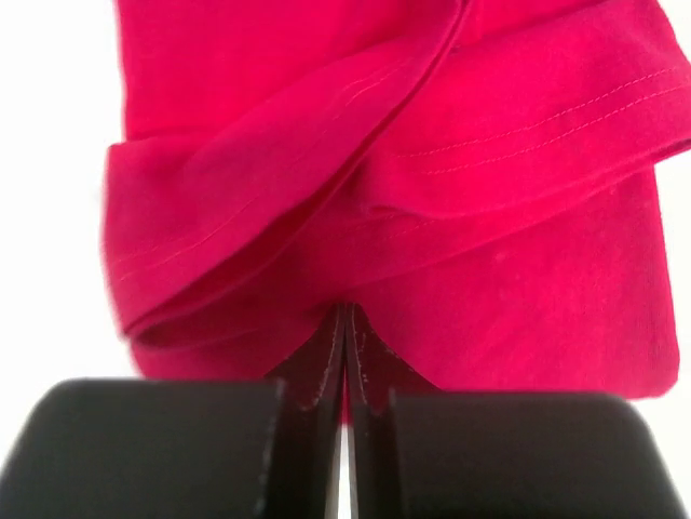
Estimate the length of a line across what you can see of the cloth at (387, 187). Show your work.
Real size ≈ 20.6 cm
Opposite edges: (107, 176), (657, 199)
Size in pixels = √((657 − 107)² + (199 − 176)²) = 550 px
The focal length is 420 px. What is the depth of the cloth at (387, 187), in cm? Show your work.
Distance = focal length × real size / size in pixels = 420 × 20.6 / 550 = 15.7 cm
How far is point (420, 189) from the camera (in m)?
0.144
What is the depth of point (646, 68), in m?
0.147
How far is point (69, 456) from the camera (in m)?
0.030
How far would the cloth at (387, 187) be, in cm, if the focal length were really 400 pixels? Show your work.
Distance = focal length × real size / size in pixels = 400 × 20.6 / 550 = 15.0 cm
